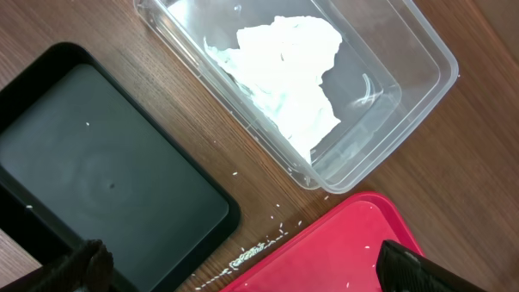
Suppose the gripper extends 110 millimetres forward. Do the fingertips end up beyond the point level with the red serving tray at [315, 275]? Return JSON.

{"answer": false}

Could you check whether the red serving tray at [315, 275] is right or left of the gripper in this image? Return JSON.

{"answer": "right"}

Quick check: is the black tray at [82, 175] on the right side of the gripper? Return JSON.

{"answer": false}

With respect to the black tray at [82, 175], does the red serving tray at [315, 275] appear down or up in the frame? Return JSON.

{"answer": "down"}

